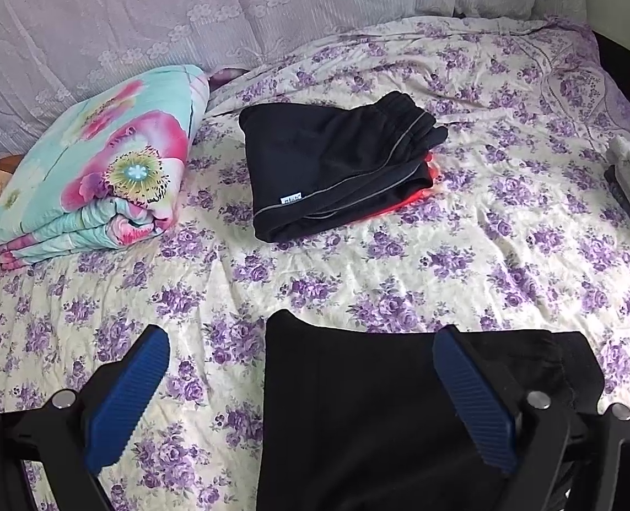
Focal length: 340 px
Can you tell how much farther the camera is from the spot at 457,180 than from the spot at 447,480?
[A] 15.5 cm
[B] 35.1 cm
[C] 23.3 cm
C
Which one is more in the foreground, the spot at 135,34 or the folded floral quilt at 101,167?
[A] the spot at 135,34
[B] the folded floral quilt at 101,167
B
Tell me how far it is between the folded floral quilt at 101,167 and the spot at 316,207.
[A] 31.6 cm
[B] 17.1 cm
A
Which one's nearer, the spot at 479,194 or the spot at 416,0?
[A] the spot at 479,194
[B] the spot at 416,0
A
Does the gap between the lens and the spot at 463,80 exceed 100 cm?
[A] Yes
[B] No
B
